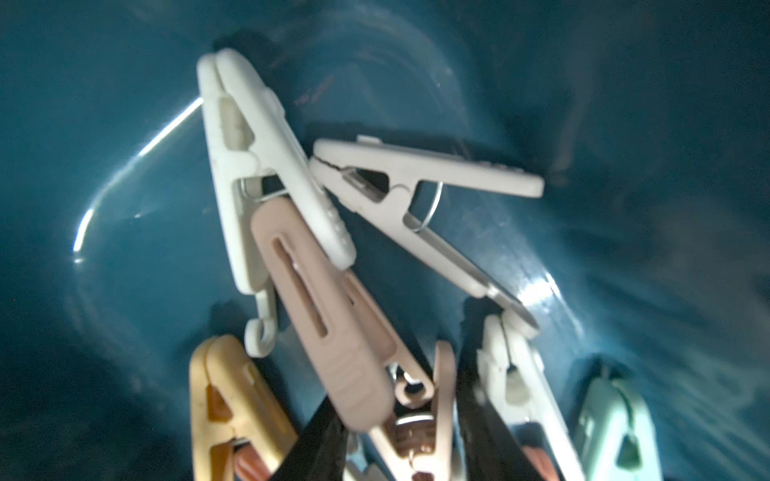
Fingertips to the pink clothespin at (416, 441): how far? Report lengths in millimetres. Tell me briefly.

Straight-line range from the fingertips to the pink clothespin at (416, 441): 15 millimetres.

